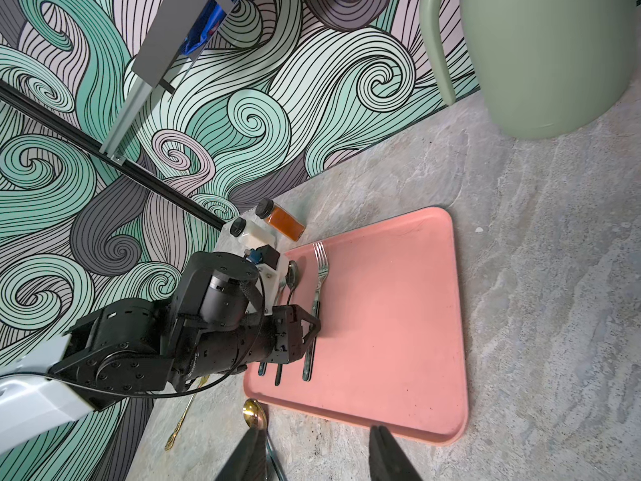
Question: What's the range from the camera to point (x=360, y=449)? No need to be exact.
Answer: Around 322 mm.

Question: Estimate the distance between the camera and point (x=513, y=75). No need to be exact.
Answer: I'd say 306 mm.

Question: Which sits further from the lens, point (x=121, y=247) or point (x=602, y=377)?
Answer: Farther: point (x=121, y=247)

